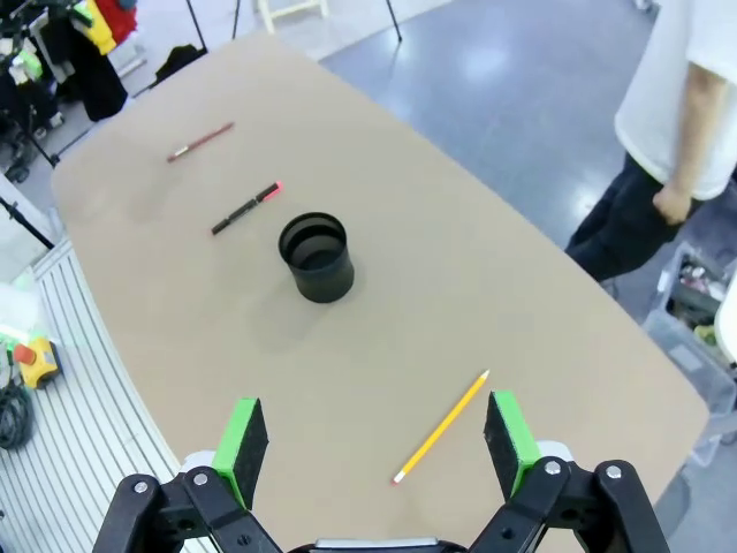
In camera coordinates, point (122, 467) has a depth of 61 cm.
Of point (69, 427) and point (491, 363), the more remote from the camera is point (69, 427).
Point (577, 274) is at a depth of 56 cm.
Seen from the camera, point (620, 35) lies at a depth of 234 cm.
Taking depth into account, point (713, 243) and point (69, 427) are 256 cm apart.
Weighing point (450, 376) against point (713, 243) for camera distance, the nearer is point (450, 376).
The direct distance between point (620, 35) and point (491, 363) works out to 324 cm.
